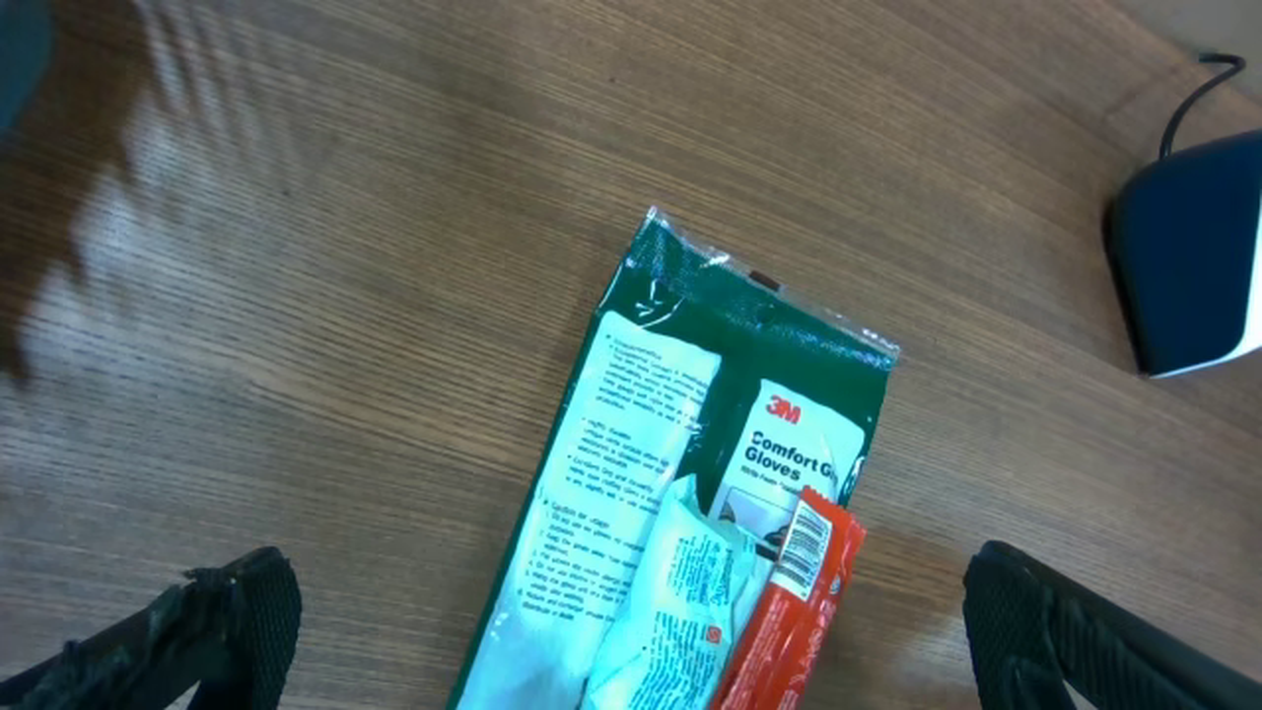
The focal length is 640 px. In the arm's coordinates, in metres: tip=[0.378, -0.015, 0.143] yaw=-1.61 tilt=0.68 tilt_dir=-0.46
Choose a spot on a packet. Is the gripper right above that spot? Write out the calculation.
Packet: pixel (720, 363)
Spot straight below the gripper: (498, 506)
Gap right in the picture ~ 0.086 m
Gap up in the picture ~ 0.057 m
Picture right, in the arm's axes = (cos(yaw), sin(yaw)) = (cos(-1.61), sin(-1.61)) = (-0.039, -0.999)
Picture up, in the arm's axes = (-sin(yaw), cos(yaw)) = (0.999, -0.039)
Move = gap right * picture right + gap up * picture up = 0.086 * (-0.039, -0.999) + 0.057 * (0.999, -0.039) = (0.054, -0.088) m
New position = tip + move = (0.378, -0.015) + (0.054, -0.088) = (0.432, -0.103) m
Distance to move = sqrt(0.054**2 + (-0.088)**2) = 0.103 m
Lined up (within 0.02 m)? 0.103 >= 0.02, so no
